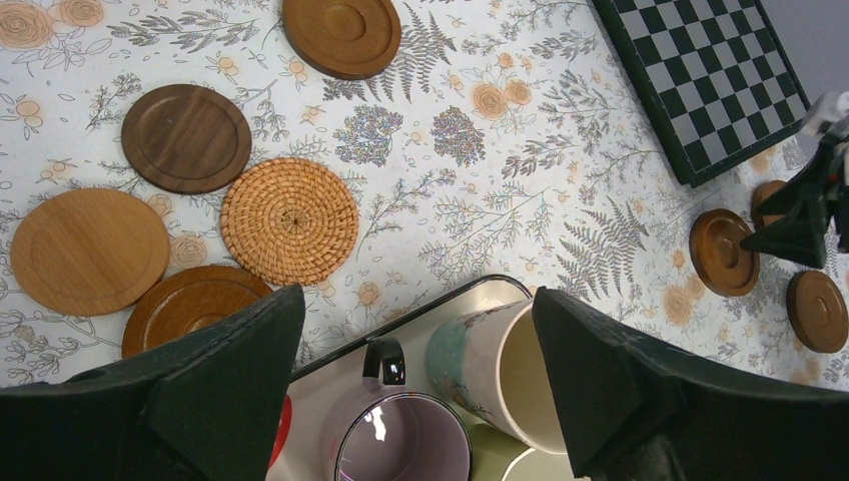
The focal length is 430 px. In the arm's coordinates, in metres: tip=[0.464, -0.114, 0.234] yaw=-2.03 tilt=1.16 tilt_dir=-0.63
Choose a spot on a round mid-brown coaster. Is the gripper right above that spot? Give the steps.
Round mid-brown coaster: pixel (290, 217)
Going straight down, the gripper lands at: (327, 332)
Offset right in the picture ≈ -0.035 m
Offset up in the picture ≈ 0.090 m
Picture right, in the arm's axes = (cos(yaw), sin(yaw)) = (cos(-2.03), sin(-2.03)) = (-0.443, -0.896)
Picture up, in the arm's axes = (-sin(yaw), cos(yaw)) = (0.896, -0.443)
Move = offset right × picture right + offset up × picture up = -0.035 × (-0.443, -0.896) + 0.090 × (0.896, -0.443) = (0.096, -0.009) m
Goal = tip + move = (0.464, -0.114) + (0.096, -0.009) = (0.560, -0.123) m
Distance to move = √(0.096² + (-0.009)²) = 0.096 m
Lined up (within 0.02 m)? 0.096 ≥ 0.02, so no
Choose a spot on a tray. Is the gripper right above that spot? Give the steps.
Tray: pixel (322, 380)
Going straight down, the gripper lands at: (327, 332)
Offset right in the picture ≈ -0.002 m
Offset up in the picture ≈ -0.037 m
Picture right, in the arm's axes = (cos(yaw), sin(yaw)) = (cos(-2.03), sin(-2.03)) = (-0.443, -0.896)
Picture up, in the arm's axes = (-sin(yaw), cos(yaw)) = (0.896, -0.443)
Move = offset right × picture right + offset up × picture up = -0.002 × (-0.443, -0.896) + (-0.037) × (0.896, -0.443) = (-0.032, 0.018) m
Goal = tip + move = (0.464, -0.114) + (-0.032, 0.018) = (0.432, -0.096) m
Distance to move = √((-0.032)² + 0.018²) = 0.037 m
Lined up (within 0.02 m)? 0.037 ≥ 0.02, so no
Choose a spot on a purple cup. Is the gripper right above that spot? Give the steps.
Purple cup: pixel (393, 431)
Going straight down, the gripper lands at: (327, 332)
Offset right in the picture ≈ 0.056 m
Offset up in the picture ≈ -0.076 m
Picture right, in the arm's axes = (cos(yaw), sin(yaw)) = (cos(-2.03), sin(-2.03)) = (-0.443, -0.896)
Picture up, in the arm's axes = (-sin(yaw), cos(yaw)) = (0.896, -0.443)
Move = offset right × picture right + offset up × picture up = 0.056 × (-0.443, -0.896) + (-0.076) × (0.896, -0.443) = (-0.093, -0.017) m
Goal = tip + move = (0.464, -0.114) + (-0.093, -0.017) = (0.371, -0.131) m
Distance to move = √((-0.093)² + (-0.017)²) = 0.095 m
Lined up (within 0.02 m)? 0.095 ≥ 0.02, so no
